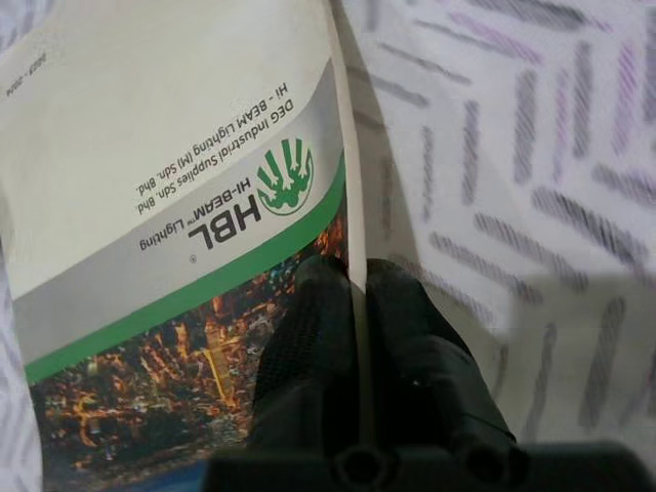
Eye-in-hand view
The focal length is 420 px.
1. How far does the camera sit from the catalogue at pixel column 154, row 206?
138 millimetres.
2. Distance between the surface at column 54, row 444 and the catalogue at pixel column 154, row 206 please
106 millimetres.
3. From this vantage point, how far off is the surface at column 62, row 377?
160 millimetres.
